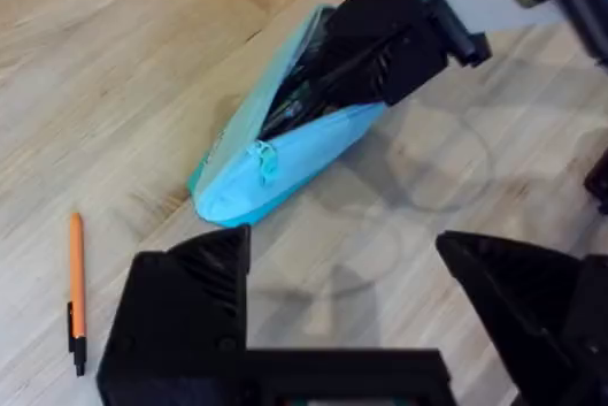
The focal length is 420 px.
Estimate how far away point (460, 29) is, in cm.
28.4
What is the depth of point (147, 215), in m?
0.41
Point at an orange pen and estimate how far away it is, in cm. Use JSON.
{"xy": [76, 284], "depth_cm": 38.3}
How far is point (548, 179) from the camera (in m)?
0.48
